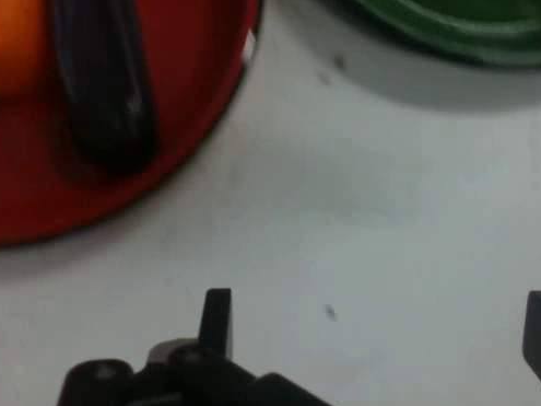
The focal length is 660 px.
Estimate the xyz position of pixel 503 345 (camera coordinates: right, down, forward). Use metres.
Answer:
(0.104, 0.064, 0.301)

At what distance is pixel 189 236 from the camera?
0.31 meters

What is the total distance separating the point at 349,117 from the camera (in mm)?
319

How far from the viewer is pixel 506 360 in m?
0.30

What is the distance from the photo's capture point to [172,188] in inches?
12.42

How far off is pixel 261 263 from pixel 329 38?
115mm

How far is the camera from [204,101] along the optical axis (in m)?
0.30

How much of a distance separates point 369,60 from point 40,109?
16.2 centimetres

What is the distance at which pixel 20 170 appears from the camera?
0.31 meters

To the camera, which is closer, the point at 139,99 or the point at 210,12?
the point at 139,99

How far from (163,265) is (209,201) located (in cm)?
3.7

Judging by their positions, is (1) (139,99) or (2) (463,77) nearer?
(1) (139,99)

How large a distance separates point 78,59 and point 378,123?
5.54 inches

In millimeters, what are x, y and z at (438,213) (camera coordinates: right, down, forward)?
(79, 5, 311)

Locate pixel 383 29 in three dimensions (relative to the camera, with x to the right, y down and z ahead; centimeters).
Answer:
(5.2, -8.0, 30.4)

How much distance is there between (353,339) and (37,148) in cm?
17.3

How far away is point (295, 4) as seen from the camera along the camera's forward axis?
329 mm

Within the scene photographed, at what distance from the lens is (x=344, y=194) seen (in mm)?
313

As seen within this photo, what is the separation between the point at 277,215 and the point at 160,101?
0.258 ft

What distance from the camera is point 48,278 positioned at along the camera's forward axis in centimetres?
31.0

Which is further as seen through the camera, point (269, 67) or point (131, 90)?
point (269, 67)
